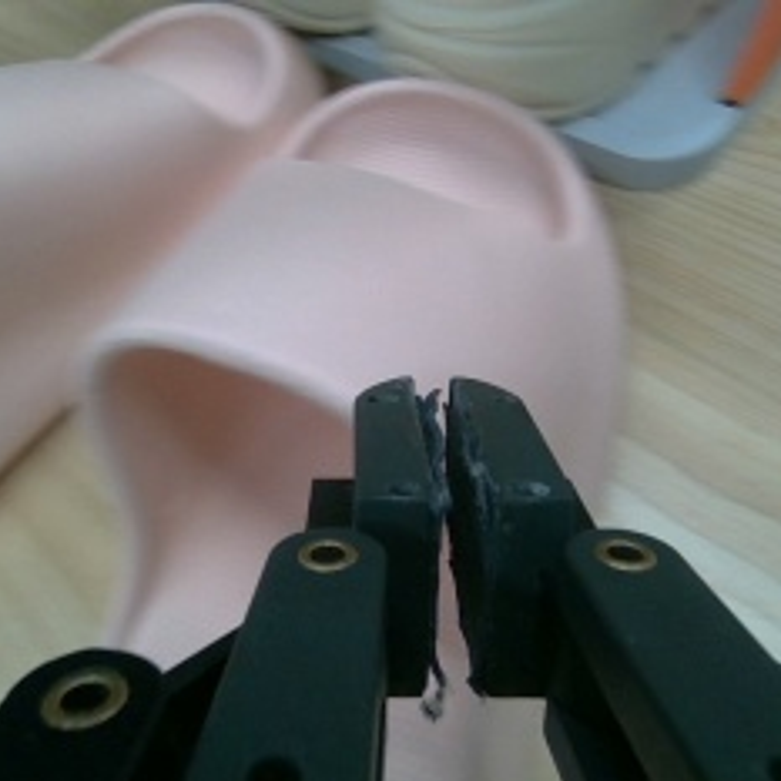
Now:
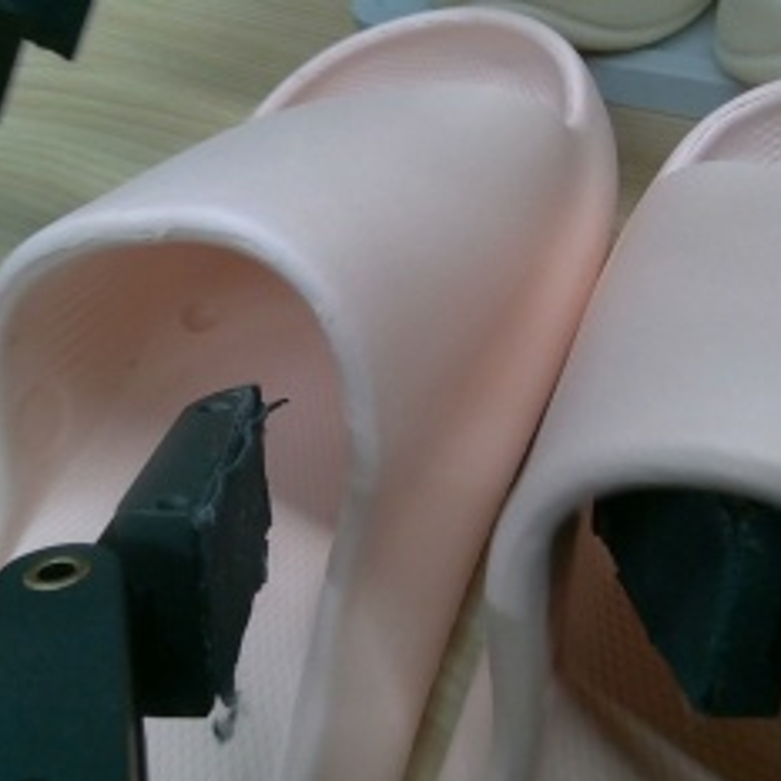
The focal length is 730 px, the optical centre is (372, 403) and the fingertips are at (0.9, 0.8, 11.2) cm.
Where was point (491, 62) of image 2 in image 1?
[230, 46]
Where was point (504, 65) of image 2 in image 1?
[237, 49]
